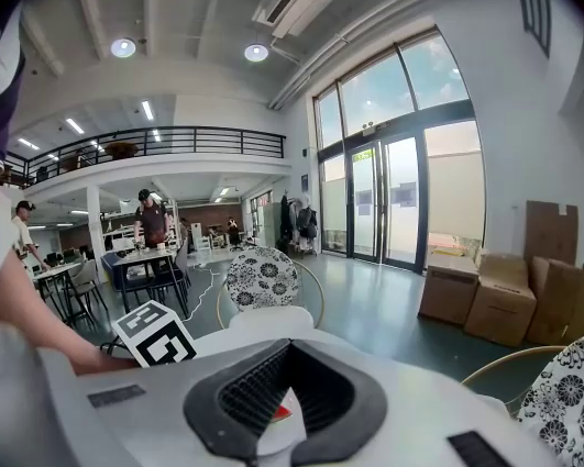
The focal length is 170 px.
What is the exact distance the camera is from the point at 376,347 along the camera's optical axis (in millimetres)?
986

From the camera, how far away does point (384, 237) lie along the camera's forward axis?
2.877m

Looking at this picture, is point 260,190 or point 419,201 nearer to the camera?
point 419,201

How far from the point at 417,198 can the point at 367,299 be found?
1886 mm

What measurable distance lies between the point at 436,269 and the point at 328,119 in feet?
13.653

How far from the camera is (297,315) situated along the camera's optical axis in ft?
2.494

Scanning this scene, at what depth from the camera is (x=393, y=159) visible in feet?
8.707

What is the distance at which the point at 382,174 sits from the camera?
9.284 feet

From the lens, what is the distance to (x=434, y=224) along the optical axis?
2.106 meters

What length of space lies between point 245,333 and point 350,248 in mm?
3463

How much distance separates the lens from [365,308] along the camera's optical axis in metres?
1.553

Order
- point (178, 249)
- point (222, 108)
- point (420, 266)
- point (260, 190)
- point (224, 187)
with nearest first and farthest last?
point (178, 249) < point (420, 266) < point (222, 108) < point (224, 187) < point (260, 190)

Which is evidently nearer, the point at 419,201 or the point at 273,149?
the point at 419,201

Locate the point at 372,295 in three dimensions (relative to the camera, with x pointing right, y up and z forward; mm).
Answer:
(986, -732, 1818)

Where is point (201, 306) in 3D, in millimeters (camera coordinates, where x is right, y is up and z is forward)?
(-1099, -851, 1741)

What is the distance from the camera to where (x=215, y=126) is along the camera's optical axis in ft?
12.472

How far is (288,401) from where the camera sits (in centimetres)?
19.9

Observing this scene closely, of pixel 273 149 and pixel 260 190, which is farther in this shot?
pixel 260 190

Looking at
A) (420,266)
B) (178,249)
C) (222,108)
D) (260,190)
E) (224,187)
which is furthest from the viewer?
(260,190)

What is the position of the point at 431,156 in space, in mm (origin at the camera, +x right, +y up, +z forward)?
(2133, 1262, 2064)

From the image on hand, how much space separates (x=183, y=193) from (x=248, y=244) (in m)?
2.898

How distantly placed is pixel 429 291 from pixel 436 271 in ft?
0.629

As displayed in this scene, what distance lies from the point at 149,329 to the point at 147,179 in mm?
5029
